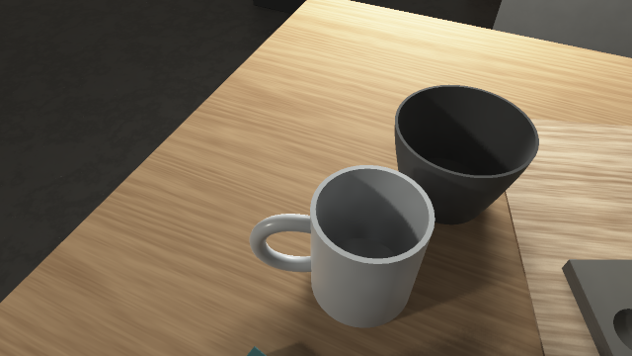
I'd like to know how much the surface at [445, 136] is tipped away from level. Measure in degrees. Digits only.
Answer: 76
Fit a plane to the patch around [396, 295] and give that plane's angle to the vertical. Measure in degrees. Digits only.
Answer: 0
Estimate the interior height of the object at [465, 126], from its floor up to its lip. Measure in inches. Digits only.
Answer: 2.5
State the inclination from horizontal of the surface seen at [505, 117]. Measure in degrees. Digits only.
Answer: 81
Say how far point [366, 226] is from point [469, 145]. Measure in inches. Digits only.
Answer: 4.6
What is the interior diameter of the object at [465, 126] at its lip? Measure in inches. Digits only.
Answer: 3.6
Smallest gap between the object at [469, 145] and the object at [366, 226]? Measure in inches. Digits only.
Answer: 1.0
